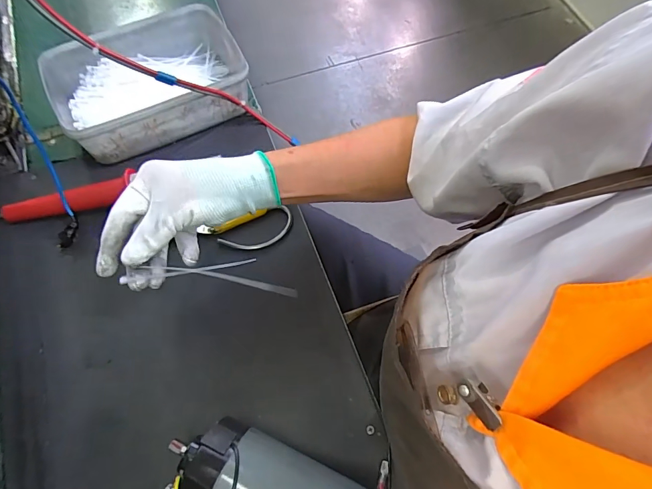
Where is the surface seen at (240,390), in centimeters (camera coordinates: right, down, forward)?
(-8.4, 14.5, 38.6)

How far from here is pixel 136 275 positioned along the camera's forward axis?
35.0cm

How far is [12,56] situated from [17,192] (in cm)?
24.4

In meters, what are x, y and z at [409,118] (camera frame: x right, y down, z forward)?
(0.081, -0.122, 0.391)

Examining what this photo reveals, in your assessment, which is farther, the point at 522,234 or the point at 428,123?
the point at 428,123

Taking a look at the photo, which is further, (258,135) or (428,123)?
(258,135)

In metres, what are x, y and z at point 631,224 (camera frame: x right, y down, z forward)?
(0.127, -0.008, 0.166)

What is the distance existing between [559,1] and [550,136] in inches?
84.00

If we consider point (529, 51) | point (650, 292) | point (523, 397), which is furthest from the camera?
point (529, 51)

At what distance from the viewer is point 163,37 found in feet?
1.77

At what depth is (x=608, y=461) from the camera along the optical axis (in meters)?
0.14

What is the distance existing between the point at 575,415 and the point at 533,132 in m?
0.14

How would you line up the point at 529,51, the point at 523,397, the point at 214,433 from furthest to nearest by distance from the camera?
the point at 529,51 → the point at 214,433 → the point at 523,397

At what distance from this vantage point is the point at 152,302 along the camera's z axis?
414 millimetres

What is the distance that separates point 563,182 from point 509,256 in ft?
0.15

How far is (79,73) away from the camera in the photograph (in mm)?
518

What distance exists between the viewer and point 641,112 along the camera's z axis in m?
0.17

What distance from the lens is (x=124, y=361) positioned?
395mm

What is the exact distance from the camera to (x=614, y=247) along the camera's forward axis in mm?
165

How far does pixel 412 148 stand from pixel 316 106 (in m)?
1.21

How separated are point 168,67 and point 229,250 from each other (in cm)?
28.5

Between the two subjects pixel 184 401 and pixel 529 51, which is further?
pixel 529 51

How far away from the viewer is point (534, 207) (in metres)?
0.22
